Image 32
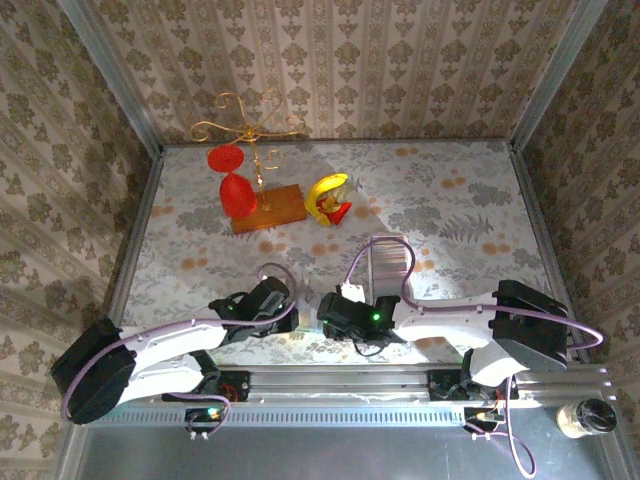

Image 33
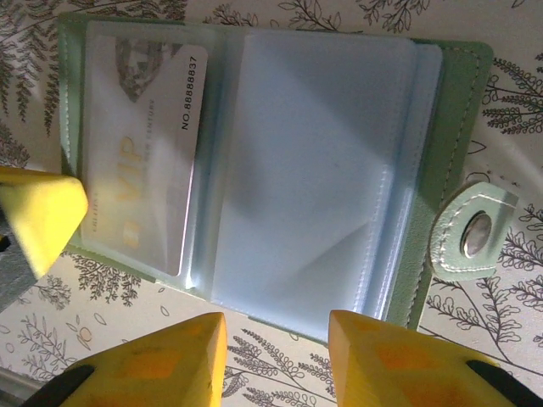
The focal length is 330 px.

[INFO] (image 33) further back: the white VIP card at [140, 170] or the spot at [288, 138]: white VIP card at [140, 170]
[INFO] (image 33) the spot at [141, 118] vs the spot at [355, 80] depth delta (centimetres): 3
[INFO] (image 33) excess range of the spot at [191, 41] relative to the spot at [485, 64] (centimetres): 2
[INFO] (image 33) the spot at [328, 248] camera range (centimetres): 11
